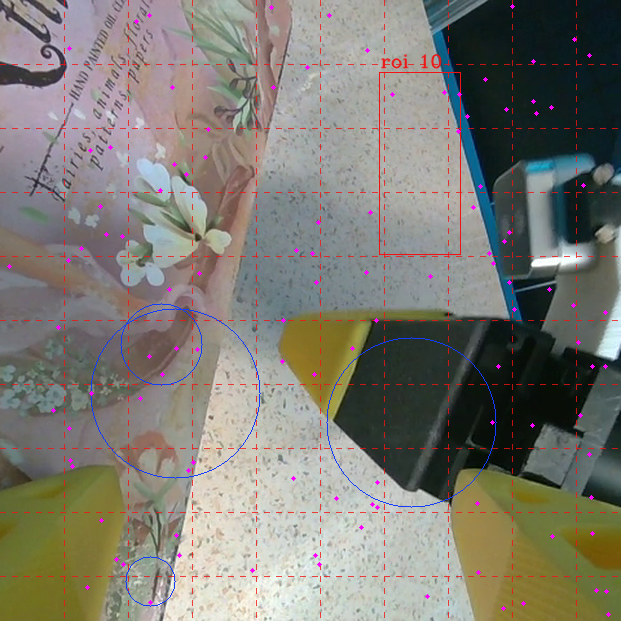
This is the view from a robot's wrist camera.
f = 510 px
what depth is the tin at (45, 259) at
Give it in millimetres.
107 mm.
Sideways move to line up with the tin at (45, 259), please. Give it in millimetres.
51 mm left.
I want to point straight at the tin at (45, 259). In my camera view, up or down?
Up.
